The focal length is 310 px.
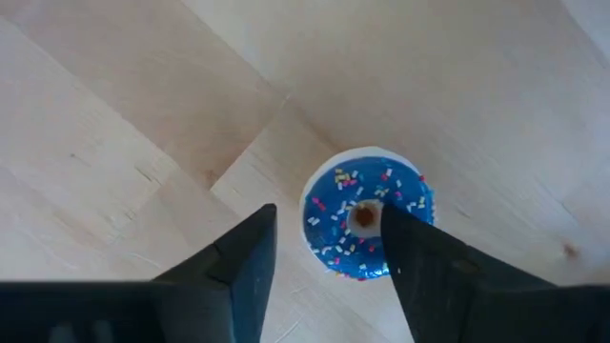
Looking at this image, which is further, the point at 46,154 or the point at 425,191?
the point at 46,154

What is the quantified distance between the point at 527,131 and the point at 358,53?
7.1 centimetres

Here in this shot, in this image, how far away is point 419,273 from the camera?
3.33 inches

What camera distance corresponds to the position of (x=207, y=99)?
0.379 ft

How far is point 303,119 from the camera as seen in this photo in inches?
4.59

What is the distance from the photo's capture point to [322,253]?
0.102 meters

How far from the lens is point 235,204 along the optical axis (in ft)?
0.404

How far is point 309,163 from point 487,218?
75 mm

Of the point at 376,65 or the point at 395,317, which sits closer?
the point at 376,65

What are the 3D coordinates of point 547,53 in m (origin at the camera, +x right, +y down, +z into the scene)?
(0.089, -0.043, 0.112)

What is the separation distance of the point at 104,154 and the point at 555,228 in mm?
182

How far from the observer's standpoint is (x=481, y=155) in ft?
0.391

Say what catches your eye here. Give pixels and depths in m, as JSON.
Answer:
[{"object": "blue sprinkled donut", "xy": [348, 214], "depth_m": 0.100}]

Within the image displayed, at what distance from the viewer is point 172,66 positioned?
0.371ft

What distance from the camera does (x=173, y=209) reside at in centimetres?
12.4

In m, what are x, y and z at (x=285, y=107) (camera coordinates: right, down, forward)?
(-0.007, -0.024, 0.116)
